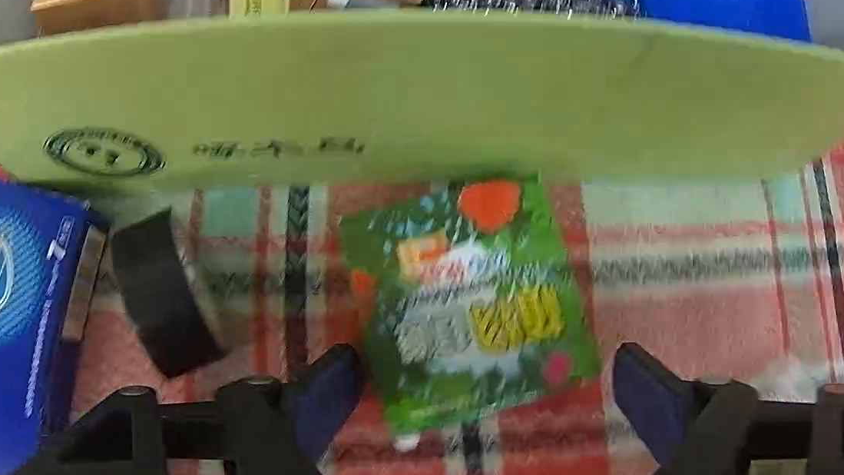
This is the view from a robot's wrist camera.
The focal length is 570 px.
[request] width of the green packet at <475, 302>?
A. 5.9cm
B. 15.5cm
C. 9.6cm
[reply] A
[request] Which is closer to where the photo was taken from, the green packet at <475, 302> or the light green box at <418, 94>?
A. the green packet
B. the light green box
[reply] B
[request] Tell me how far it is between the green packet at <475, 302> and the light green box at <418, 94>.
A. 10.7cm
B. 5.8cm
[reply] B
